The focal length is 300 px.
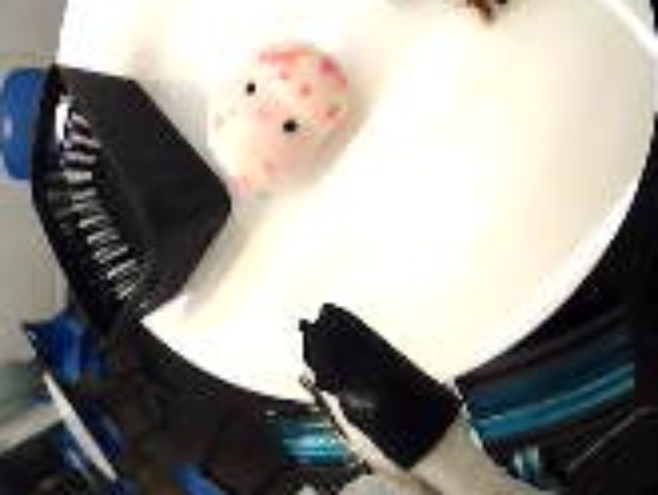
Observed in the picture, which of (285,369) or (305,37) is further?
(285,369)

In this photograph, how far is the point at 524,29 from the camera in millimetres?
190

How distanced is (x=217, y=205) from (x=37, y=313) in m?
4.031

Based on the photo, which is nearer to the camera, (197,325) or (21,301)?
(197,325)

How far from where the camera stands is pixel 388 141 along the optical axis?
0.880 ft

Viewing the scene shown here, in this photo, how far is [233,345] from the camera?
43.9 centimetres

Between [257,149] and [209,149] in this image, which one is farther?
[209,149]

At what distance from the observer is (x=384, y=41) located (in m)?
0.238

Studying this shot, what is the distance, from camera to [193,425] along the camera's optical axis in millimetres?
2180

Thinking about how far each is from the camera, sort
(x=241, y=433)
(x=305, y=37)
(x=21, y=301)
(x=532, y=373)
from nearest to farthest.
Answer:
1. (x=305, y=37)
2. (x=532, y=373)
3. (x=241, y=433)
4. (x=21, y=301)

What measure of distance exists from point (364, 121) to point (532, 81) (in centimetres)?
15.4

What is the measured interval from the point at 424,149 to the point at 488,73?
0.087 metres

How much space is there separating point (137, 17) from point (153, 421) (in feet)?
11.170

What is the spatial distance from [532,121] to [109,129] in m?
0.421

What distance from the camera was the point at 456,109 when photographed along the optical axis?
0.775 ft

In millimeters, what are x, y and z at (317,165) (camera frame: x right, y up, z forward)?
(-11, 84, 303)

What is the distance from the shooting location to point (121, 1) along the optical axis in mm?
341

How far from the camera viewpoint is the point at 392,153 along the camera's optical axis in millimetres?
270

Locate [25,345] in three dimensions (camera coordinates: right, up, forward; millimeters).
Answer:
(-3823, -1491, 2649)

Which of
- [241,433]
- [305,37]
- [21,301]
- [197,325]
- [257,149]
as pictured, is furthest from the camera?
[21,301]

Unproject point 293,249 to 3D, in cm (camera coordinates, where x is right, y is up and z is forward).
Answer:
(-4.1, -0.3, 34.6)

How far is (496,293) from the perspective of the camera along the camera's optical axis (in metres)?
0.270

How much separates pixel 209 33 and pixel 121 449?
3248mm
